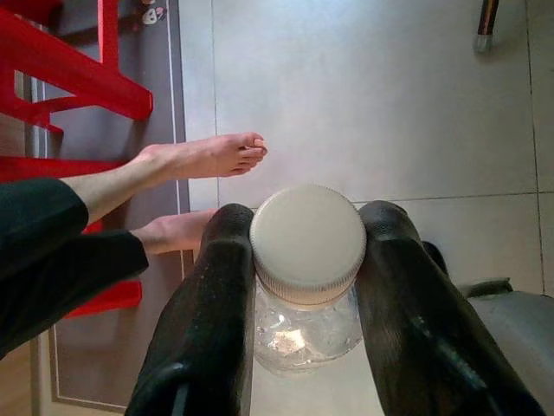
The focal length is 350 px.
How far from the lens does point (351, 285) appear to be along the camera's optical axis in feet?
0.28

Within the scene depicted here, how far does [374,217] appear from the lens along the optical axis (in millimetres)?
90

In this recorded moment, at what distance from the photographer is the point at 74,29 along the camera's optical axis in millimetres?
867

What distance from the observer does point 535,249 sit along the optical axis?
1.852 ft

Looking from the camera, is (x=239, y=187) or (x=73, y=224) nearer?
(x=73, y=224)

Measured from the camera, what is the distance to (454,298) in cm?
6.3

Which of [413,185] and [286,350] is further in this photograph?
[413,185]

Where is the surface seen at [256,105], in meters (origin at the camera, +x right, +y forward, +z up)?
(-0.047, 0.730, 0.216)

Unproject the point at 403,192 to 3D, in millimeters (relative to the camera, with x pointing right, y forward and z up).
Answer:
(228, 632, 28)

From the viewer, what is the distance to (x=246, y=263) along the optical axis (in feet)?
0.24

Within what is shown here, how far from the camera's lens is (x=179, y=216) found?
708 millimetres

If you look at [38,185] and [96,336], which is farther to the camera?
[96,336]

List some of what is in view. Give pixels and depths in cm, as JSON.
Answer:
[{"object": "grey tiled floor", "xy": [371, 95], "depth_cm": 65.2}, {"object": "cream screw lid", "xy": [309, 251], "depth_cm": 8.1}]

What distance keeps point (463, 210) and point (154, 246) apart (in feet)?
1.84

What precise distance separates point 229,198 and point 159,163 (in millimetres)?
212

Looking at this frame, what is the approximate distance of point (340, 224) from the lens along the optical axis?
85mm

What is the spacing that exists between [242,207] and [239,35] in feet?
2.48

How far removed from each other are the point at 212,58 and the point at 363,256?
794 mm
